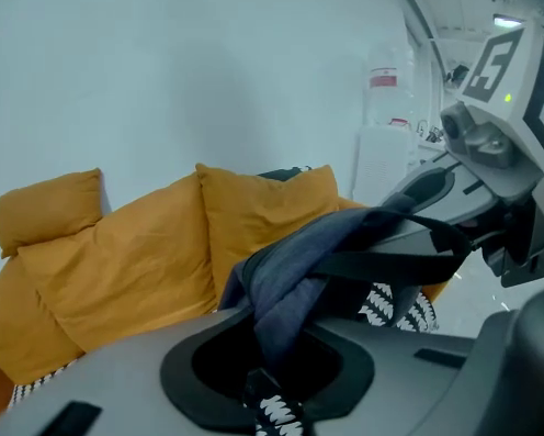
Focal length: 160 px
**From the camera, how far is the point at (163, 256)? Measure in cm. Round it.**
About 30 cm from the camera.

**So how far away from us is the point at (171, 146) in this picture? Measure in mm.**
Its depth is about 407 mm.

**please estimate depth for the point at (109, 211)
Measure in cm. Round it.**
I'd estimate 34 cm.

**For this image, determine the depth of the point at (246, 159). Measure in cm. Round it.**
Estimated at 56 cm.

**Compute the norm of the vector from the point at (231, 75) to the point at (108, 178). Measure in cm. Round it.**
48 cm

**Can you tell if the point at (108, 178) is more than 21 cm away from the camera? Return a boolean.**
true

